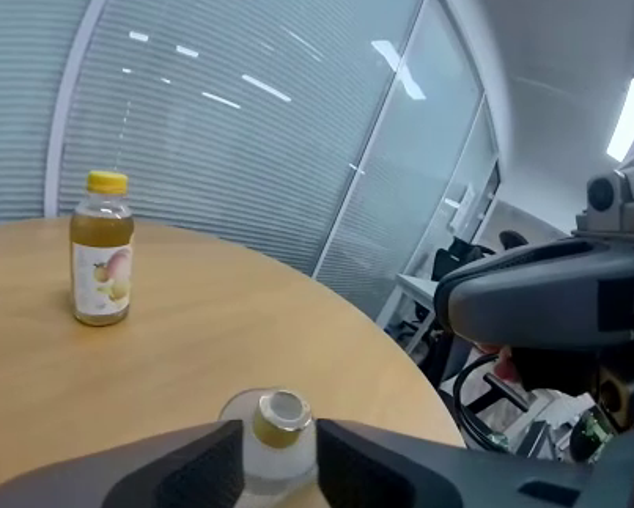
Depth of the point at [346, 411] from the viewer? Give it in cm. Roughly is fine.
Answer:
24 centimetres
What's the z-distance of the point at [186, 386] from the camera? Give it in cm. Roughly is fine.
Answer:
19 centimetres
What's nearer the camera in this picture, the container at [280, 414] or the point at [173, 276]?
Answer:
The container at [280, 414]
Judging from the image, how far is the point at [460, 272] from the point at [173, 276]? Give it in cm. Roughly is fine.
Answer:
43 centimetres
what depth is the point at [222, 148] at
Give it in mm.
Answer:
711 millimetres
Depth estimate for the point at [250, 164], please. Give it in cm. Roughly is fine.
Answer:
80 centimetres
